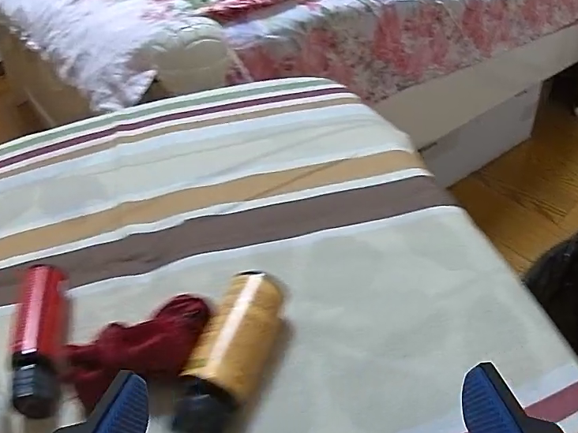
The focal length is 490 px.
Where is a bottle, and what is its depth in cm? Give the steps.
Location: (225, 367)
Endpoints: (196, 345), (260, 376)
Apparent size = √((260 − 196)² + (376 − 345)²) = 71 px
True size ≈ 2.6 cm
Distance from the camera = focal length × true size / apparent size = 490 × 2.6 / 71 = 17.9 cm
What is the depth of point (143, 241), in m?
0.242
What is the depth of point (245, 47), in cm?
57.9
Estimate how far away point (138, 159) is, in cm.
30.2
